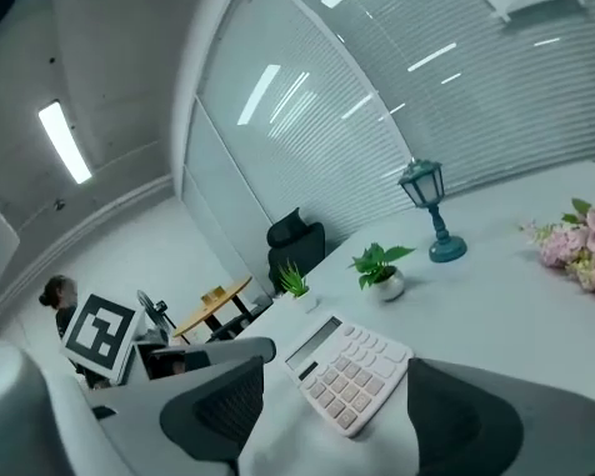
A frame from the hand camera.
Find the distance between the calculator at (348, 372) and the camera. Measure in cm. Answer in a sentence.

From the viewpoint of this photo, the calculator at (348, 372) is 17.9 cm away.

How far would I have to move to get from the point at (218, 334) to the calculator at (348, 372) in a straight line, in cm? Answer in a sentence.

The distance separating the point at (218, 334) and the calculator at (348, 372) is roughly 108.1 cm.

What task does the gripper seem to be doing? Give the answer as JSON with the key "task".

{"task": "reaching for the calculator on the table, perhaps to pick it up"}

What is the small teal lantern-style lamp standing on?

The white table

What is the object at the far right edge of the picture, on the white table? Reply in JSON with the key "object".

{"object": "pink flowers with green leaves"}

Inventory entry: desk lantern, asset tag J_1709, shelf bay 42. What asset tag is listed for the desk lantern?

J_1709

